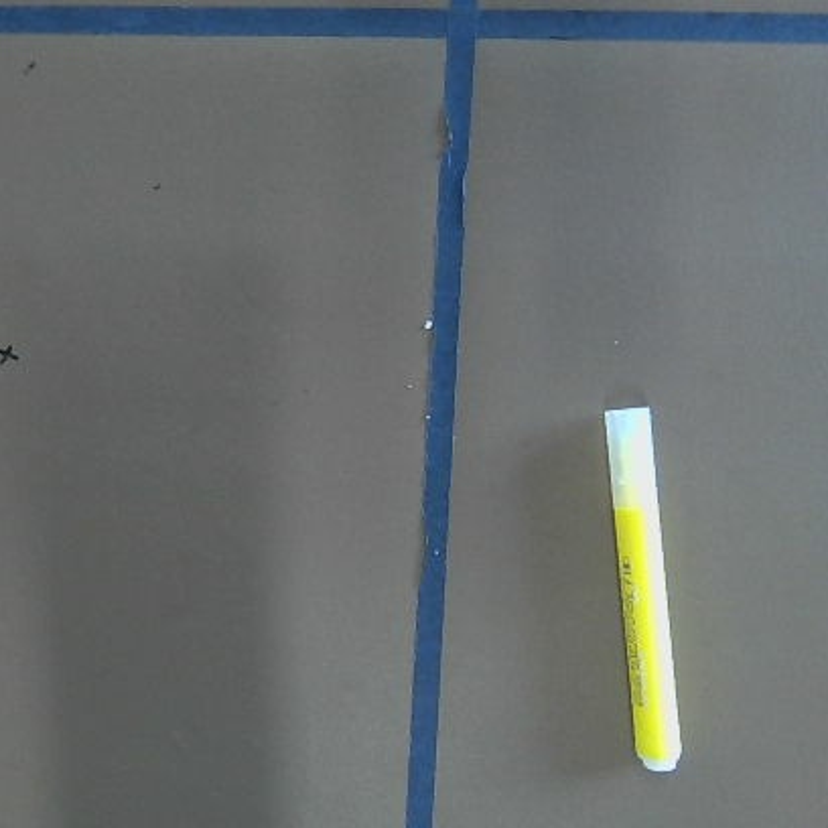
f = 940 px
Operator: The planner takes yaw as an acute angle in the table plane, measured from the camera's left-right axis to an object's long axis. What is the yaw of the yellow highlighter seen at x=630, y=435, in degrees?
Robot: 84 deg
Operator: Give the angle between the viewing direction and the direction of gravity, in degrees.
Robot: 1 deg
